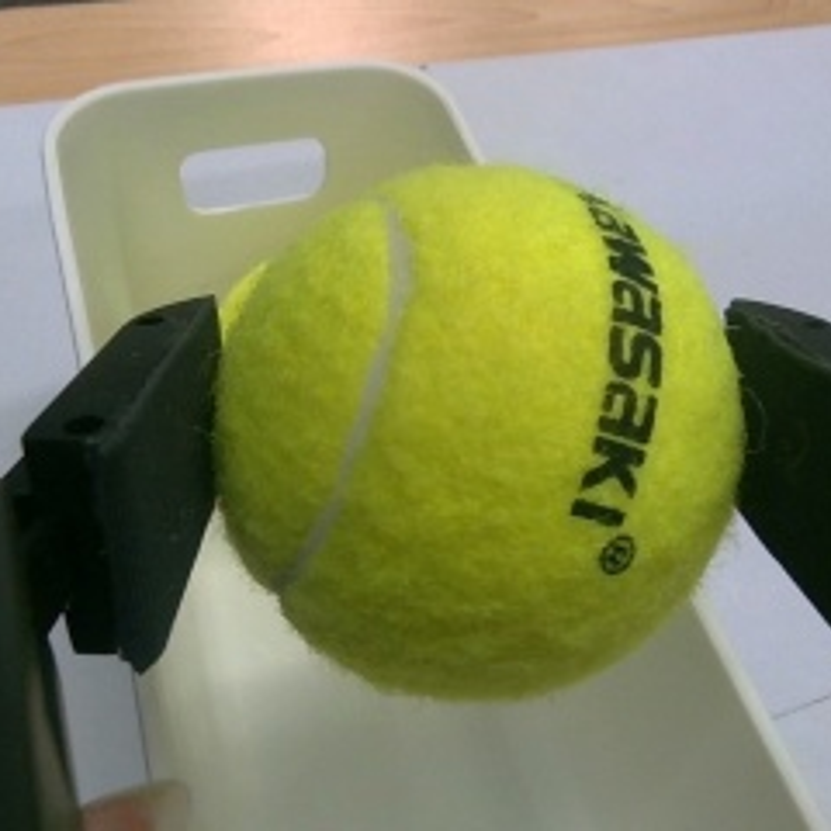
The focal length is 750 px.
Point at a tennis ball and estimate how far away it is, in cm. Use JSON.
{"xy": [479, 424], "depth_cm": 6.4}
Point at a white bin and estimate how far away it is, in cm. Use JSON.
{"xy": [638, 753], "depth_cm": 15.7}
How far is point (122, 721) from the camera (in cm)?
20.7
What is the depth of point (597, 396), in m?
0.065
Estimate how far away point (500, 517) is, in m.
0.065
